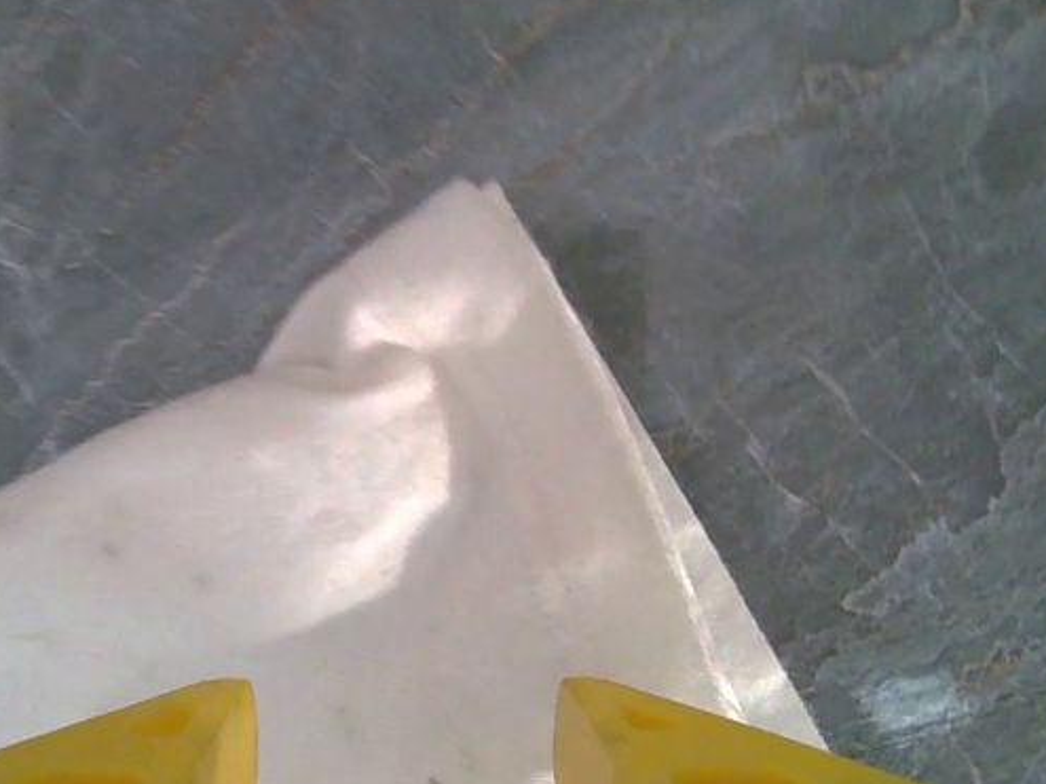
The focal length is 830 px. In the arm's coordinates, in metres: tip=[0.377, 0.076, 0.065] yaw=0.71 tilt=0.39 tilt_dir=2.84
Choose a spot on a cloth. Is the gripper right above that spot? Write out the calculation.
Cloth: pixel (425, 518)
Going straight down, the gripper lands at: (467, 577)
Gap right in the image ~ -0.006 m
Gap up in the image ~ 0.011 m
Image right, in the arm's axes = (cos(yaw), sin(yaw)) = (cos(0.71), sin(0.71)) = (0.758, 0.652)
Image up, in the arm's axes = (-sin(yaw), cos(yaw)) = (-0.652, 0.758)
Move = gap right * image right + gap up * image up = -0.006 * (0.758, 0.652) + 0.011 * (-0.652, 0.758) = (-0.012, 0.004) m
Target = tip + move = (0.377, 0.076) + (-0.012, 0.004) = (0.365, 0.080) m
Length of the move = sqrt((-0.012)**2 + 0.004**2) = 0.013 m
Lined up (within 0.02 m)? 0.013 < 0.02, so yes
